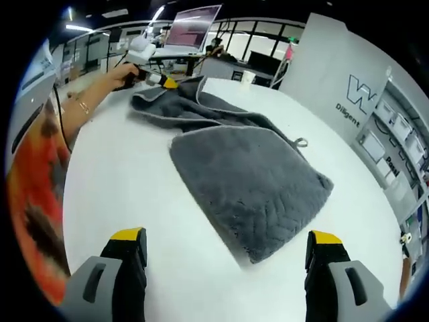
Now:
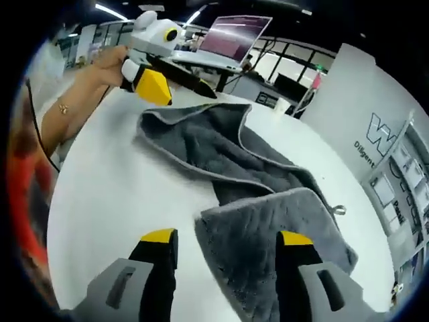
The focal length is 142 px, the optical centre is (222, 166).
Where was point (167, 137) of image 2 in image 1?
[150, 109]
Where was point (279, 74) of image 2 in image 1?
[252, 52]
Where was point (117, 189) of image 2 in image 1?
[119, 142]
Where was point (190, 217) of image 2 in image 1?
[166, 149]
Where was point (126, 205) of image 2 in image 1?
[125, 148]
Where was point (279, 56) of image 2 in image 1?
[250, 35]
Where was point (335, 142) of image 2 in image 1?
[316, 107]
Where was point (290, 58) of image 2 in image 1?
[261, 35]
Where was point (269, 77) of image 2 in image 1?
[242, 56]
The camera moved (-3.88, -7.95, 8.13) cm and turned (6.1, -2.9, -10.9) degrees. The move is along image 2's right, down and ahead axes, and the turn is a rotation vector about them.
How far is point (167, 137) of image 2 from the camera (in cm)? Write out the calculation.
Same point in image 1: (150, 109)
Lens distortion: too large to triangulate
Depth ~ 21.5 cm
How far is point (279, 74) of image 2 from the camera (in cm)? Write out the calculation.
Same point in image 1: (252, 52)
Lens distortion: too large to triangulate
Depth ~ 298.6 cm
